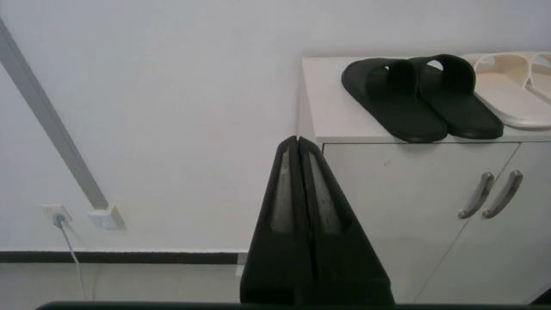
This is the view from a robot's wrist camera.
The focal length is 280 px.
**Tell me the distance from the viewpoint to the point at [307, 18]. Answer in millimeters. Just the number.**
465

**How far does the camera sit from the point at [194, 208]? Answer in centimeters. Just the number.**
74.5

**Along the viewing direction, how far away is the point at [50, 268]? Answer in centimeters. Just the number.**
88.8

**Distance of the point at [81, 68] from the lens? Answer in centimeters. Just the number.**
50.8

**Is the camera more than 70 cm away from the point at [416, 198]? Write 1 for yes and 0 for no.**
0

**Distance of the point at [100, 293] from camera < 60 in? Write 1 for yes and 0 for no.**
1

